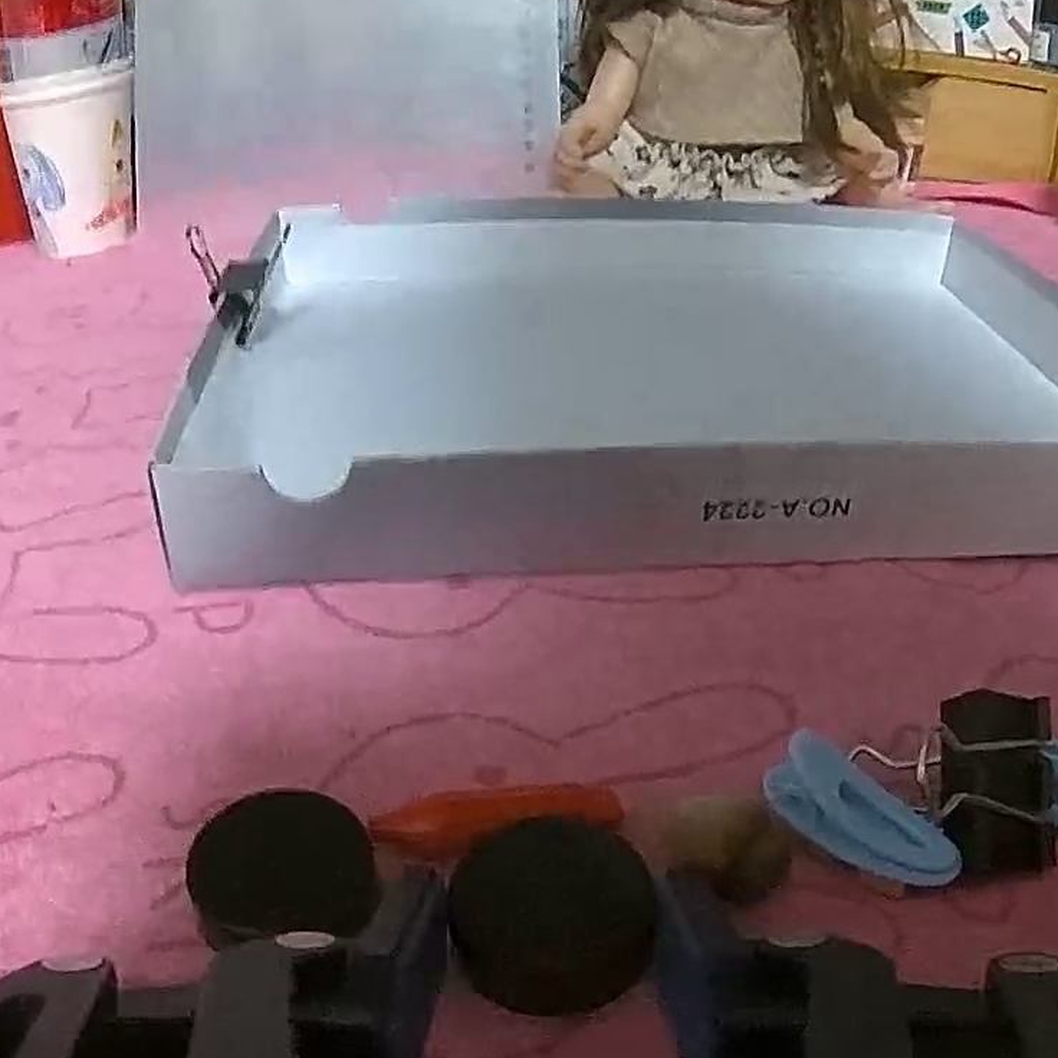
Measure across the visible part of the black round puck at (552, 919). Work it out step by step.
Real size ≈ 3.1 cm
Opposite edges: (552, 818), (552, 1015)
Apparent size = 1015 − 818 = 197 px
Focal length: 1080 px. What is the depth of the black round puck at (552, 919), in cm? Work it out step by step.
Distance = focal length × real size ÷ apparent size = 1080 × 3.1 ÷ 197 = 17.0 cm
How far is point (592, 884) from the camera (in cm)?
15.8
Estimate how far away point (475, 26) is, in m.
0.49
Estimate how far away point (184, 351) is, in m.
0.38
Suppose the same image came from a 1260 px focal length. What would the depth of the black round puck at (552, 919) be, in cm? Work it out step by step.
Distance = focal length × real size ÷ apparent size = 1260 × 3.1 ÷ 197 = 19.8 cm
